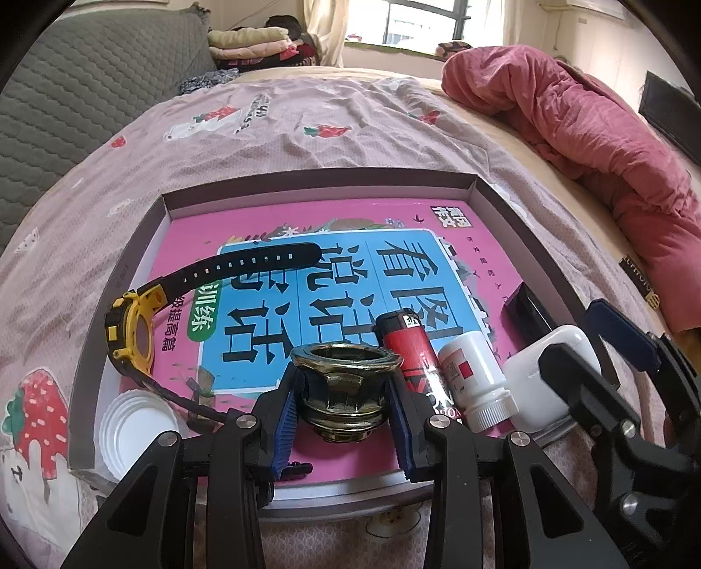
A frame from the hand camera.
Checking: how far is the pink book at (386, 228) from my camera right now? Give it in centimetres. 20.6
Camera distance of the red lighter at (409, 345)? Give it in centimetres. 13.1
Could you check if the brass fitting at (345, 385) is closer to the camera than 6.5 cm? No.
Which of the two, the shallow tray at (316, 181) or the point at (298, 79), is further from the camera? point at (298, 79)
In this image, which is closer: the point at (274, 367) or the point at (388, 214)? point at (274, 367)
